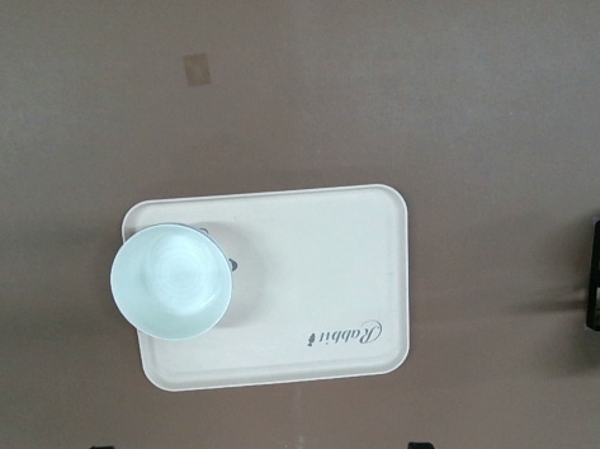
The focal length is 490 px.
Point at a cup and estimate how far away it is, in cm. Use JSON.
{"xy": [171, 282], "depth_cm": 52.6}
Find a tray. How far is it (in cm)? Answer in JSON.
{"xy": [305, 277], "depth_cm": 55.0}
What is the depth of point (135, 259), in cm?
49.7
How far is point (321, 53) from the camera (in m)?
0.497
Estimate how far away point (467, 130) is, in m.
0.523
